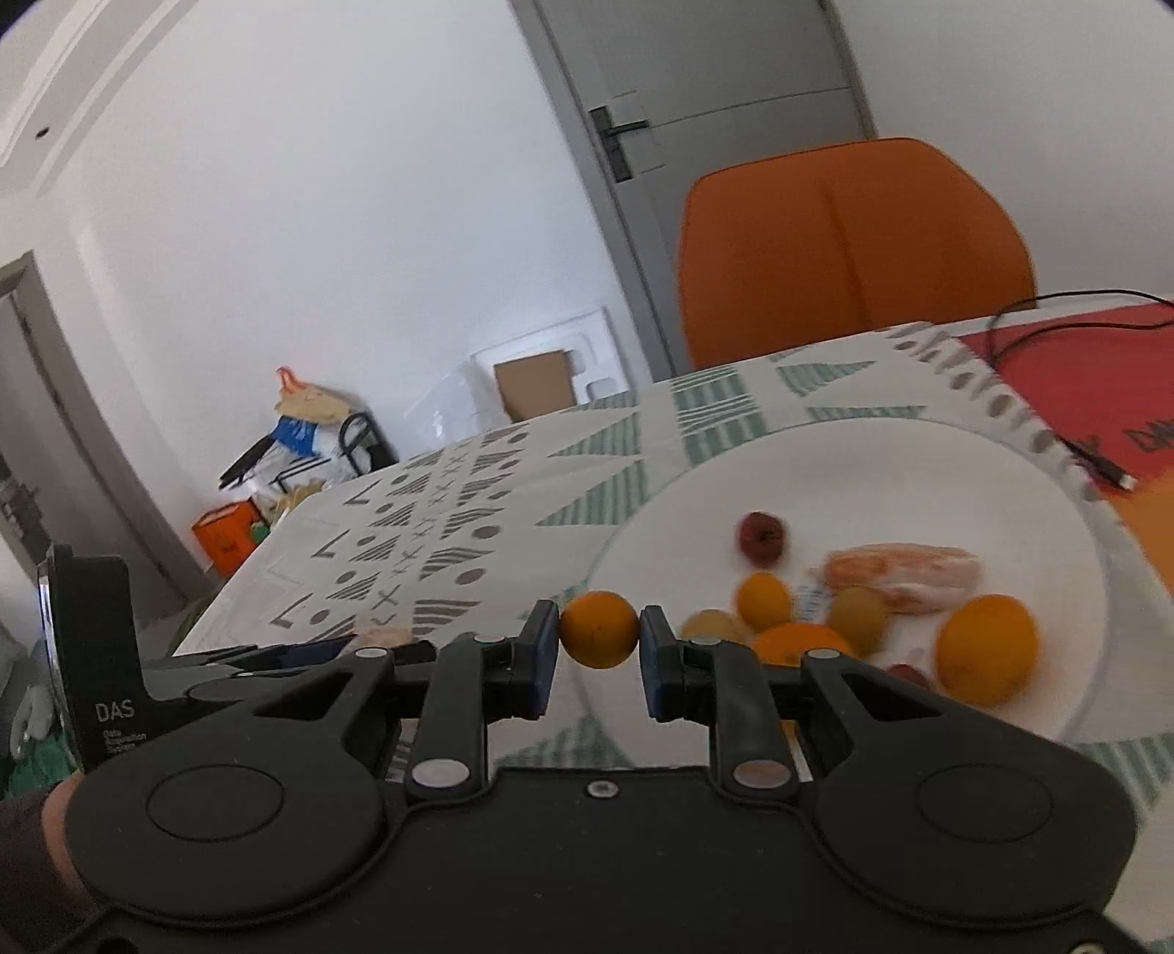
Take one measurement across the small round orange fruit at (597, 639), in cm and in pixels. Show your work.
Real size: about 1.8 cm
Edges: (595, 669), (601, 590)
Size in pixels = sqrt((601 - 595)^2 + (669 - 590)^2) = 79 px
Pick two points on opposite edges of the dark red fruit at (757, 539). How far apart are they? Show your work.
Real size: about 2.3 cm
Edges: (735, 535), (786, 545)
Size in pixels = sqrt((786 - 735)^2 + (545 - 535)^2) = 52 px
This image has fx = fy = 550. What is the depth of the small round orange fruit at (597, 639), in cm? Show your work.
Depth = focal length * real size / size in pixels = 550 * 1.8 / 79 = 12.5 cm
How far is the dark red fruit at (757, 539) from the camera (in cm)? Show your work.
Depth = focal length * real size / size in pixels = 550 * 2.3 / 52 = 24.3 cm
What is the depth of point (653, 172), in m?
1.35
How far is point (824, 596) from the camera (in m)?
0.21
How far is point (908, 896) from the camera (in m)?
0.03
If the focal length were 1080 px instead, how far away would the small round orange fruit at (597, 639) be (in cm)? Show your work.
Depth = focal length * real size / size in pixels = 1080 * 1.8 / 79 = 24.6 cm
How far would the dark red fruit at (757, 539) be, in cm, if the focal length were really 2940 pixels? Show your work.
Depth = focal length * real size / size in pixels = 2940 * 2.3 / 52 = 130.0 cm
